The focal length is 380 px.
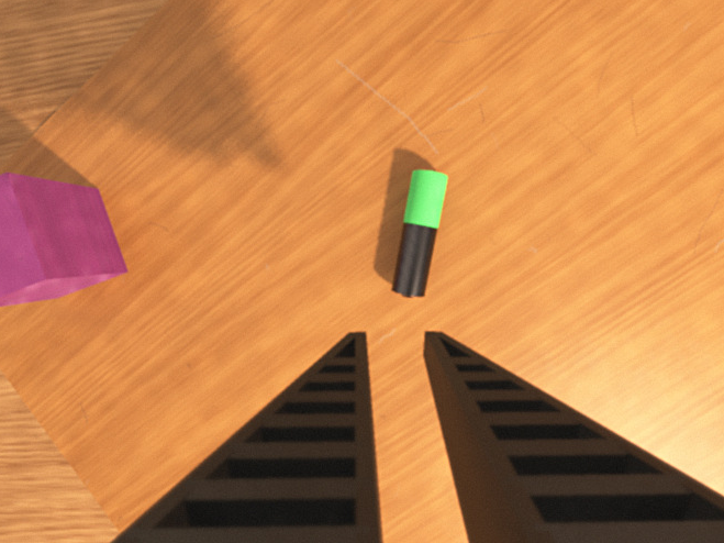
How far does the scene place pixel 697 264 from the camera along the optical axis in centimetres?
15.2

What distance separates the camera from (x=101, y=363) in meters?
0.190

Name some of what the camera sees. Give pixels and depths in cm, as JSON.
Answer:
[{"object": "cube", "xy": [36, 241], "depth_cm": 14.5}, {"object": "battery", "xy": [419, 233], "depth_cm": 15.2}]

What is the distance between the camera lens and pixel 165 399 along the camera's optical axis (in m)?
0.187

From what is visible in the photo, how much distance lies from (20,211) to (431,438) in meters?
0.187

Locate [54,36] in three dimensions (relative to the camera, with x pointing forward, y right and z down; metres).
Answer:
(0.185, -0.147, -0.112)

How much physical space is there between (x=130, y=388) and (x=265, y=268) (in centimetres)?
9.3

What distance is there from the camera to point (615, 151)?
153mm

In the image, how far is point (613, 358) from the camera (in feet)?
0.520

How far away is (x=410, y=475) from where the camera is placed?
17.3cm

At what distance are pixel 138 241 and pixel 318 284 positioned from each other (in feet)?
0.293

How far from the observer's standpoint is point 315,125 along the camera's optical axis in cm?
16.9

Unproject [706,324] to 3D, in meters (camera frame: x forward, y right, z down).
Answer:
(0.153, 0.138, 0.021)

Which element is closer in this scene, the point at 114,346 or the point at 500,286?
the point at 500,286

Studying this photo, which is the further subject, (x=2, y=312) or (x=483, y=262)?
(x=2, y=312)

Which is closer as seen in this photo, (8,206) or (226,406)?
(8,206)

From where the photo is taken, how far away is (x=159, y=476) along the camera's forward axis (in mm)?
190

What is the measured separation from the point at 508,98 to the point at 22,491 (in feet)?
1.020
